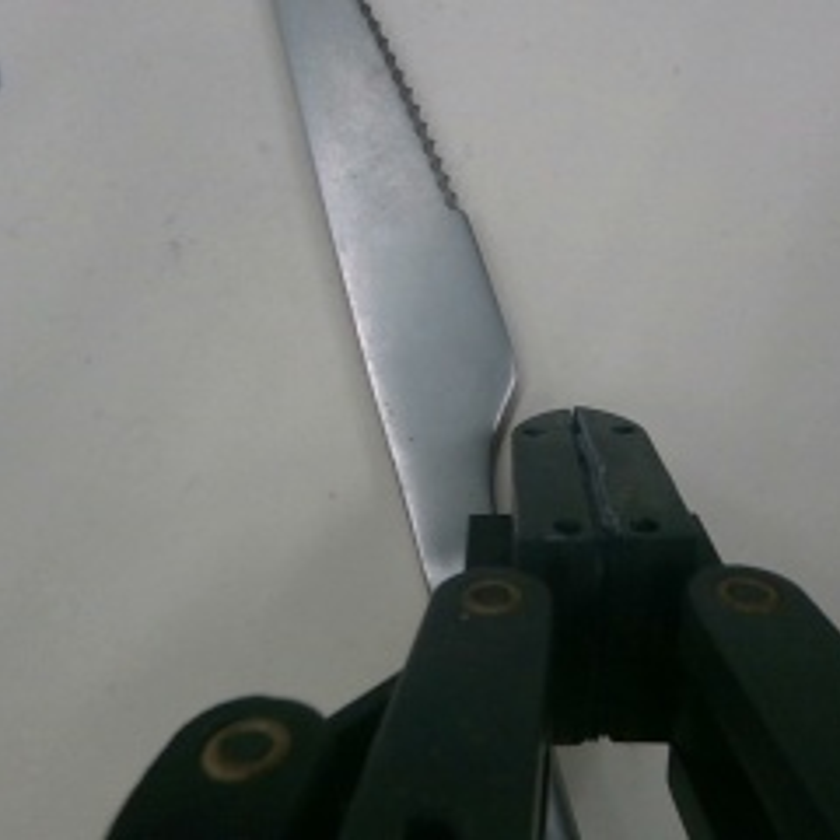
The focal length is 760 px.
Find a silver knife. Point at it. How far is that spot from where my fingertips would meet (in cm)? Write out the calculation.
Where the fingertips would meet: pixel (575, 470), depth ~ 11.4 cm
Silver knife: pixel (425, 313), depth ~ 11.5 cm
Forward = object depth - fingertip depth = 11.5 - 11.4 = 0.1 cm
Right of the fingertips ~ -2.3 cm
Down from the fingertips ~ -2.4 cm
Straight-line distance = sqrt(forward**2 + right**2 + down**2) = sqrt(0.1**2 + (-2.3)**2 + (-2.4)**2) = 3.3 cm
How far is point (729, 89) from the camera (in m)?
0.127
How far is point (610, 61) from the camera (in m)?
0.125
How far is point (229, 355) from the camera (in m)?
0.110
